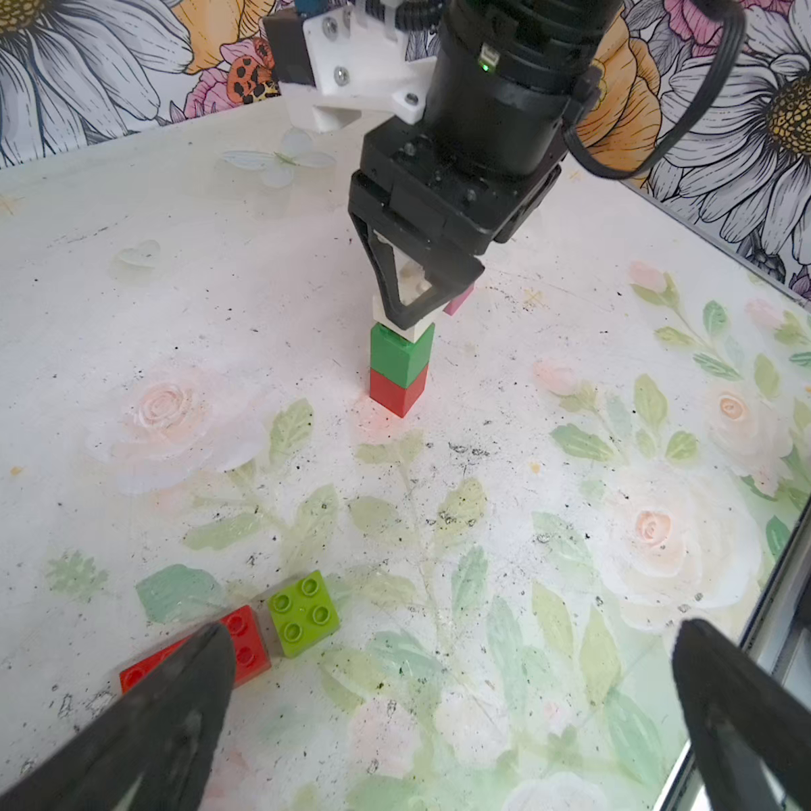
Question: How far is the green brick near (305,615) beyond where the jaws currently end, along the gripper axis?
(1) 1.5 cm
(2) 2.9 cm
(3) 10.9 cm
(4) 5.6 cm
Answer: 3

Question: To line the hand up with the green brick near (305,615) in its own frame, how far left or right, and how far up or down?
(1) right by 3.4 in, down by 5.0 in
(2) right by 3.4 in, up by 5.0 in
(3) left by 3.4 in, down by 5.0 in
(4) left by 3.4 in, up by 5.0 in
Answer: 3

